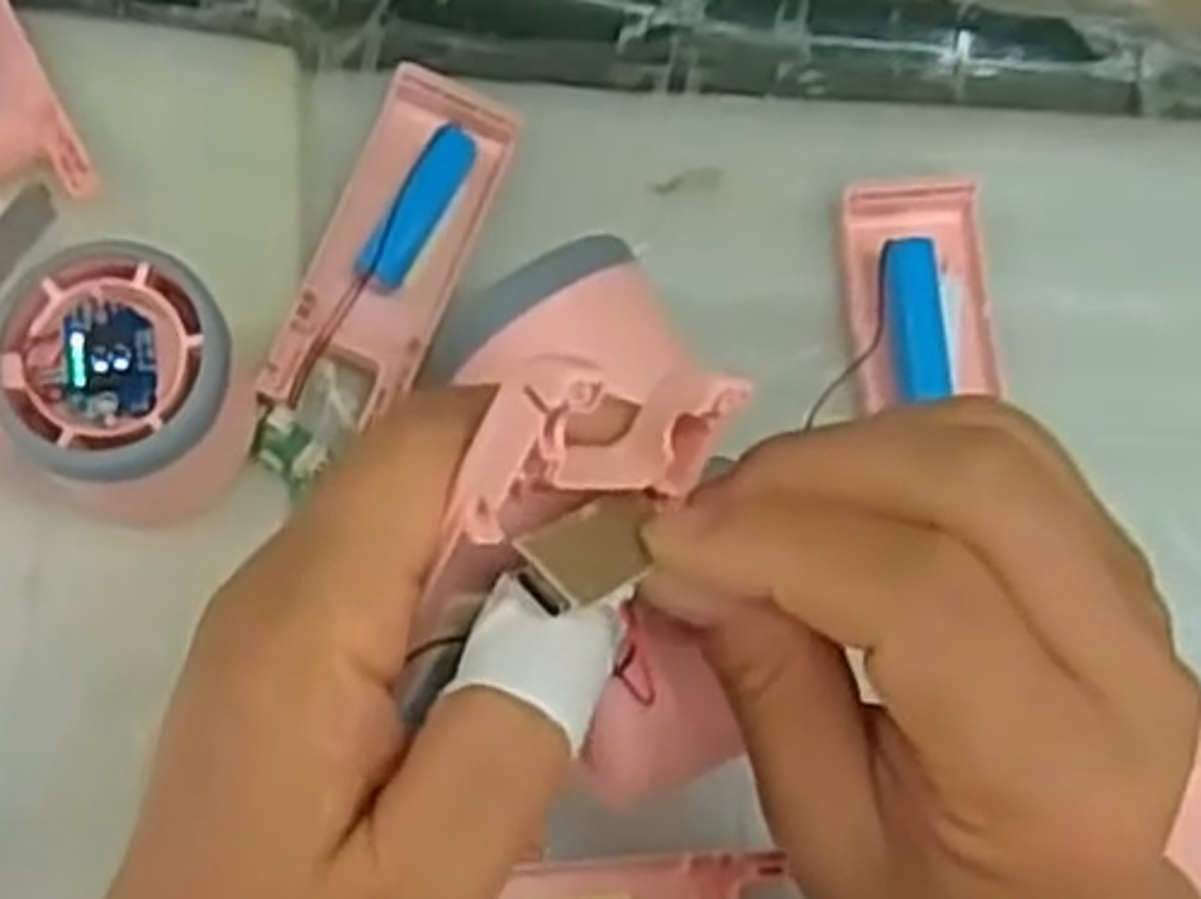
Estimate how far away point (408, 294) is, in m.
0.412
